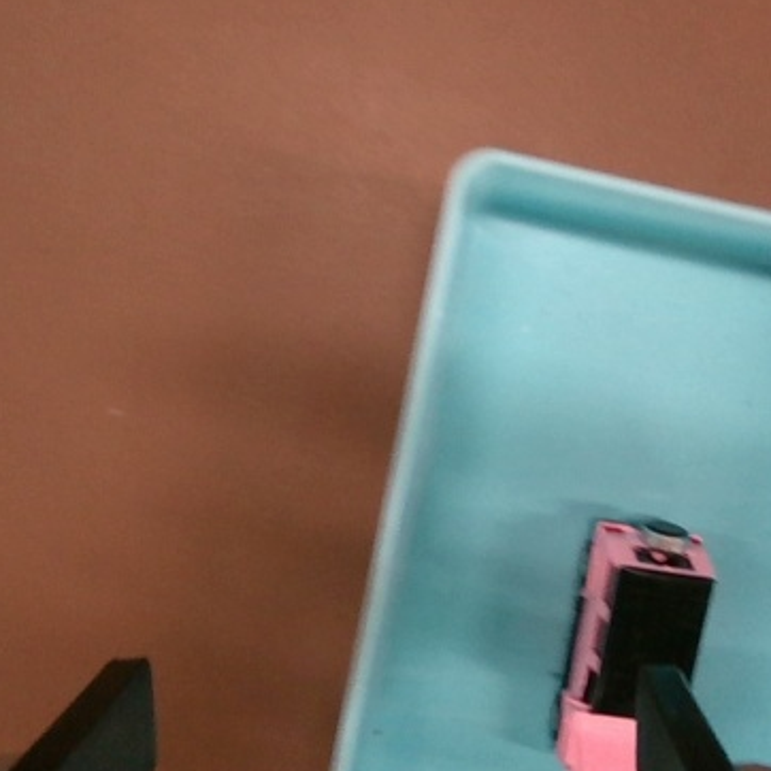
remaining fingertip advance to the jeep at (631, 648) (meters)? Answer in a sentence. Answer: To be level with the jeep at (631, 648), the gripper must still advance 0.177 m.
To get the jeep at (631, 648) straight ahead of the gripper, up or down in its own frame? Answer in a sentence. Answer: In the gripper's own frame, the vertical direction toward the jeep at (631, 648) is down.
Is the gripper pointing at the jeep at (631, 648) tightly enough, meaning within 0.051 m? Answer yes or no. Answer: No.
